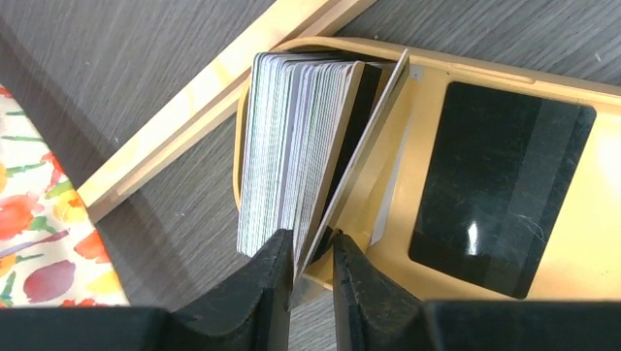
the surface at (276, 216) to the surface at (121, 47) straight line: 0.181 m
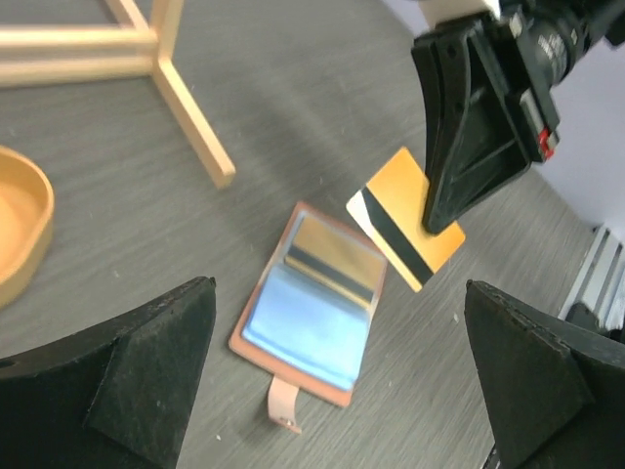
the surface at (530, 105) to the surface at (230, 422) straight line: 0.279 m
